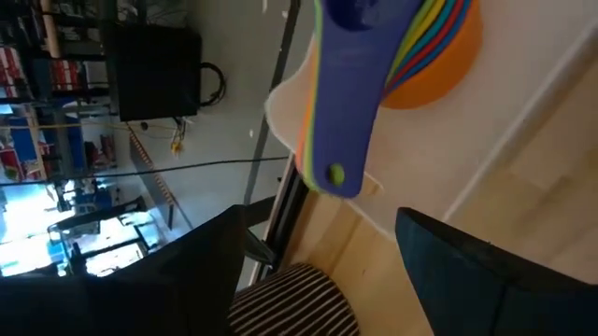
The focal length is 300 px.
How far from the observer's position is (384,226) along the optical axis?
16.1cm

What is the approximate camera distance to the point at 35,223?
3874mm

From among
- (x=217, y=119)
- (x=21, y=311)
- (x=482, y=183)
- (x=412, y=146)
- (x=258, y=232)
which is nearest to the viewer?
(x=21, y=311)

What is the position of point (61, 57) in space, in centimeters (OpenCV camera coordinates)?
(-155.1, -73.4, 193.6)

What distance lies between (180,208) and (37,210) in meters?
2.392

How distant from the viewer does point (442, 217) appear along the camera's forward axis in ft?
0.719

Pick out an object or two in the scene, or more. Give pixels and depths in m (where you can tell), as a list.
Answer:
- orange bowl (438, 65)
- measuring cups (350, 92): 0.136 m

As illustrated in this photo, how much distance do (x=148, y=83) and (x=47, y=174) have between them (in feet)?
11.712

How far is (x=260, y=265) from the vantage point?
0.377m

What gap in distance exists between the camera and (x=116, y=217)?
3976 mm

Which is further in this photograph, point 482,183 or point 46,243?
point 46,243

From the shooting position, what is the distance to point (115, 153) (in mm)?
4760

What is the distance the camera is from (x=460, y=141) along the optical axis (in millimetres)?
196

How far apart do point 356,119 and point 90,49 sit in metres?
2.631

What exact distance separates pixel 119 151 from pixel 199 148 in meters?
2.748

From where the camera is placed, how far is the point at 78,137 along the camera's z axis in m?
4.448

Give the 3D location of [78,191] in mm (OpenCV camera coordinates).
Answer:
(-3224, 306, 4331)

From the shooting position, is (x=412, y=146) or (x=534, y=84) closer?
(x=534, y=84)
